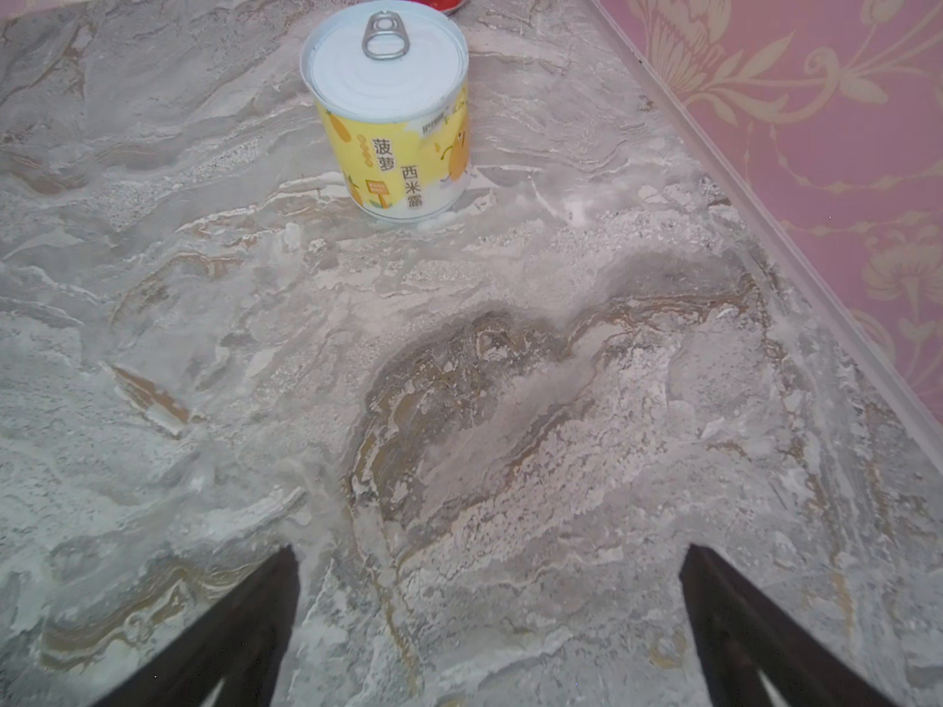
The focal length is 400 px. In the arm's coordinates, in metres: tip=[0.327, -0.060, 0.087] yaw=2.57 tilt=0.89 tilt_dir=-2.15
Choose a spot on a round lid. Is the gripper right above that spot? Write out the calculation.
Round lid: at (386, 52)
Spot straight below the gripper: (487, 560)
Error right in the picture ≈ -0.048 m
Error up in the picture ≈ 0.195 m
Picture right, in the arm's axes = (cos(yaw), sin(yaw)) = (cos(2.57), sin(2.57)) = (-0.841, 0.541)
Picture up, in the arm's axes = (-sin(yaw), cos(yaw)) = (-0.541, -0.841)
Move = error right × picture right + error up × picture up = -0.048 × (-0.841, 0.541) + 0.195 × (-0.541, -0.841) = (-0.065, -0.190) m
Goal = tip + move = (0.327, -0.060) + (-0.065, -0.190) = (0.262, -0.250) m
Distance to move = √((-0.065)² + (-0.190)²) = 0.201 m
Lined up (within 0.02 m)? 0.201 ≥ 0.02, so no
